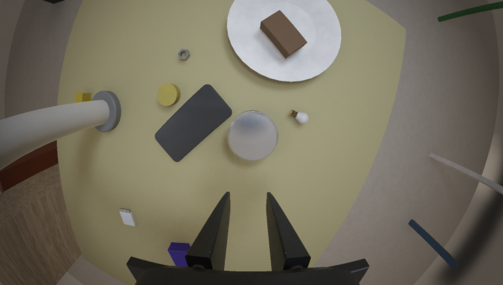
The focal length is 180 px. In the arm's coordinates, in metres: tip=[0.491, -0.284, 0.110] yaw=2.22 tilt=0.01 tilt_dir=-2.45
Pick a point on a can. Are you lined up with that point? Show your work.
Can: at (252, 136)
Spot straight below the gripper: (248, 144)
Gap right in the picture ≈ 0.006 m
Gap up in the picture ≈ 0.013 m
Picture right, in the arm's axes = (cos(yaw), sin(yaw)) = (cos(2.22), sin(2.22)) = (-0.605, 0.797)
Picture up, in the arm's axes = (-sin(yaw), cos(yaw)) = (-0.797, -0.605)
Move = gap right * picture right + gap up * picture up = 0.006 * (-0.605, 0.797) + 0.013 * (-0.797, -0.605) = (-0.014, -0.003) m
Target = tip + move = (0.491, -0.284) + (-0.014, -0.003) = (0.477, -0.287) m
Length of the move = sqrt((-0.014)^2 + (-0.003)^2) = 0.014 m
Lined up (within 0.02 m)? 0.014 < 0.02, so yes
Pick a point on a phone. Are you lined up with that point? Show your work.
Phone: at (193, 123)
Spot straight below the gripper: (248, 144)
Gap right in the picture ≈ -0.101 m
Gap up in the picture ≈ 0.030 m
Picture right, in the arm's axes = (cos(yaw), sin(yaw)) = (cos(2.22), sin(2.22)) = (-0.605, 0.797)
Picture up, in the arm's axes = (-sin(yaw), cos(yaw)) = (-0.797, -0.605)
Move = gap right * picture right + gap up * picture up = -0.101 * (-0.605, 0.797) + 0.030 * (-0.797, -0.605) = (0.037, -0.099) m
Target = tip + move = (0.491, -0.284) + (0.037, -0.099) = (0.528, -0.383) m
Length of the move = sqrt(0.037^2 + (-0.099)^2) = 0.106 m
Lined up (within 0.02 m)? 0.106 >= 0.02, so no
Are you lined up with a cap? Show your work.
Cap: at (168, 94)
Spot straight below the gripper: (248, 144)
Gap right in the picture ≈ -0.142 m
Gap up in the picture ≈ 0.084 m
Picture right, in the arm's axes = (cos(yaw), sin(yaw)) = (cos(2.22), sin(2.22)) = (-0.605, 0.797)
Picture up, in the arm's axes = (-sin(yaw), cos(yaw)) = (-0.797, -0.605)
Move = gap right * picture right + gap up * picture up = -0.142 * (-0.605, 0.797) + 0.084 * (-0.797, -0.605) = (0.019, -0.164) m
Target = tip + move = (0.491, -0.284) + (0.019, -0.164) = (0.510, -0.448) m
Length of the move = sqrt(0.019^2 + (-0.164)^2) = 0.165 m
Lined up (within 0.02 m)? 0.165 >= 0.02, so no
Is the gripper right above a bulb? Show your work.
Bulb: at (299, 116)
Spot straight below the gripper: (248, 144)
Gap right in the picture ≈ 0.087 m
Gap up in the picture ≈ 0.045 m
Picture right, in the arm's axes = (cos(yaw), sin(yaw)) = (cos(2.22), sin(2.22)) = (-0.605, 0.797)
Picture up, in the arm's axes = (-sin(yaw), cos(yaw)) = (-0.797, -0.605)
Move = gap right * picture right + gap up * picture up = 0.087 * (-0.605, 0.797) + 0.045 * (-0.797, -0.605) = (-0.088, 0.042) m
Target = tip + move = (0.491, -0.284) + (-0.088, 0.042) = (0.403, -0.242) m
Length of the move = sqrt((-0.088)^2 + 0.042^2) = 0.098 m
Lined up (within 0.02 m)? 0.098 >= 0.02, so no
